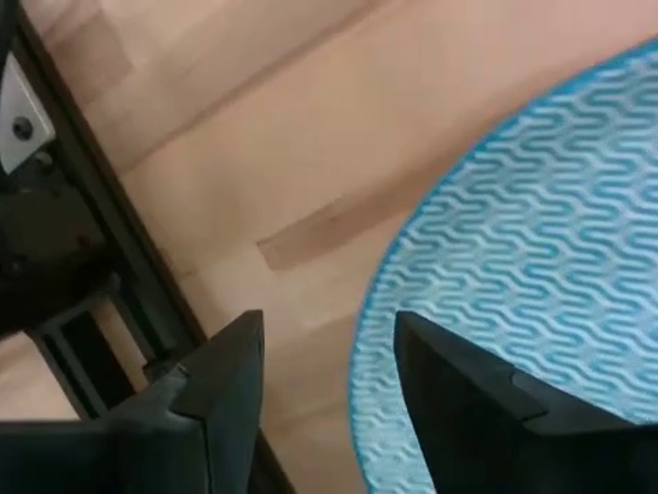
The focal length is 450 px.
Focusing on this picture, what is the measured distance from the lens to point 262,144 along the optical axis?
0.578 ft

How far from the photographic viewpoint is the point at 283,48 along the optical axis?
0.165 metres

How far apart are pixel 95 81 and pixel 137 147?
3.4cm

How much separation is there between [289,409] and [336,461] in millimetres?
32

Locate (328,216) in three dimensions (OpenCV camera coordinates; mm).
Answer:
(-1, -12, 177)

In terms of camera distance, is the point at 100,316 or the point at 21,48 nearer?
the point at 21,48

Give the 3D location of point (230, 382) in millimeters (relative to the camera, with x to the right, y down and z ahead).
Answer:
(-15, 21, 68)

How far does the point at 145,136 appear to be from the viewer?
18.6 cm

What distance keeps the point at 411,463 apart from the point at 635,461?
0.400 feet

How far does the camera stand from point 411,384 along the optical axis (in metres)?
0.095

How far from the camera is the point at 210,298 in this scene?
0.199 metres

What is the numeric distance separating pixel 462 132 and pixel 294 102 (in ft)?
0.205

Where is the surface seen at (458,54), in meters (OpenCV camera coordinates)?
(0.043, -0.065, 0.154)

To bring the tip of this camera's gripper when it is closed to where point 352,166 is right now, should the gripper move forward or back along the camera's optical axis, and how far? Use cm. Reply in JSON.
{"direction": "forward", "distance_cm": 6.1}

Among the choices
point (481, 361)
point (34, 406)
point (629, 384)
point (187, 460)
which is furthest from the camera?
point (34, 406)

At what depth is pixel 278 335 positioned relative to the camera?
0.195 metres

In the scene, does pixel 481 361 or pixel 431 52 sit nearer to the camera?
pixel 481 361

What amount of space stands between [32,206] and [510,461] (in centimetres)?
15.7

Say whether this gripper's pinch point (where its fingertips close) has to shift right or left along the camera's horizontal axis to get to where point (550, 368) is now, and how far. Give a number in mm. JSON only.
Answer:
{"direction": "right", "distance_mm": 69}

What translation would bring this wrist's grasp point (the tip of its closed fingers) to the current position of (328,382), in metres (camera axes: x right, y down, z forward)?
(-0.001, 0.039, 0.086)

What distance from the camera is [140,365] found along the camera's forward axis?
21.4 cm

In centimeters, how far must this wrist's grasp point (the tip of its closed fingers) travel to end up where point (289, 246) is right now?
7.9

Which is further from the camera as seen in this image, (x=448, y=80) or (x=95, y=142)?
(x=95, y=142)

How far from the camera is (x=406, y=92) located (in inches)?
6.32

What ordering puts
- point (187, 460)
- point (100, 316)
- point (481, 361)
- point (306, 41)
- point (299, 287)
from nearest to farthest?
point (187, 460), point (481, 361), point (306, 41), point (299, 287), point (100, 316)

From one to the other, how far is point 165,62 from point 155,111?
2.0cm

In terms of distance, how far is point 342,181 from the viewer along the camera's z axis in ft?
0.568
